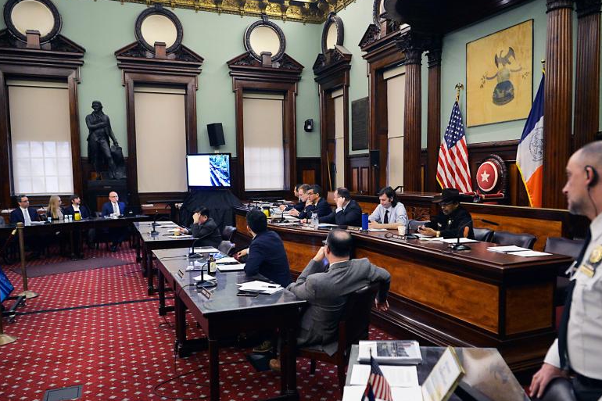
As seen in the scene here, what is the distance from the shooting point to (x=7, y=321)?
18.4 ft

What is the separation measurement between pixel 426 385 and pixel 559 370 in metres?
0.52

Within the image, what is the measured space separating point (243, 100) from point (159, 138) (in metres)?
2.31

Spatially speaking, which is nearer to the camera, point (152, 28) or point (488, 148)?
point (488, 148)

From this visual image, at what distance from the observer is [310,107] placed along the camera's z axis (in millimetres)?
13027

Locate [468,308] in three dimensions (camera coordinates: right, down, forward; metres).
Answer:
(1.38, 0.89, 3.97)

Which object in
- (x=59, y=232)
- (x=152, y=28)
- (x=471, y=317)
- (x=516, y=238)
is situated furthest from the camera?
(x=152, y=28)

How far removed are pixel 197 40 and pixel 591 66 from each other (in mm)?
8943

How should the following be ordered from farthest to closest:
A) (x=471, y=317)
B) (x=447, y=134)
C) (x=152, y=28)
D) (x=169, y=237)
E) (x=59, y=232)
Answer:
(x=152, y=28) > (x=59, y=232) > (x=447, y=134) > (x=169, y=237) > (x=471, y=317)

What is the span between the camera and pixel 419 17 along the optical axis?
8077mm

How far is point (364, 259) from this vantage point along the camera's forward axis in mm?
3354

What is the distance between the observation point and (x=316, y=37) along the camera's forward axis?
42.6ft

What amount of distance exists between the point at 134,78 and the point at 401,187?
6.73 metres

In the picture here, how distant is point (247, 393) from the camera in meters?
3.66

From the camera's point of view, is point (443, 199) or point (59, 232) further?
point (59, 232)

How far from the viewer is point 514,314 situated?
367 cm

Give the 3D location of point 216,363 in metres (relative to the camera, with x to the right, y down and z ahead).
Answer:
(-0.56, 1.08, 3.22)

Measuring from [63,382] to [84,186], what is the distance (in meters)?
8.06

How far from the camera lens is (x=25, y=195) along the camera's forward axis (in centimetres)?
983

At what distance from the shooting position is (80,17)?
36.3 ft

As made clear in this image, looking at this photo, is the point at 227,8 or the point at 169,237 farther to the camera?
the point at 227,8

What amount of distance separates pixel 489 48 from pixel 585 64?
190 centimetres

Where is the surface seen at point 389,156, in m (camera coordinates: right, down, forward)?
(1.93, -0.95, 10.53)
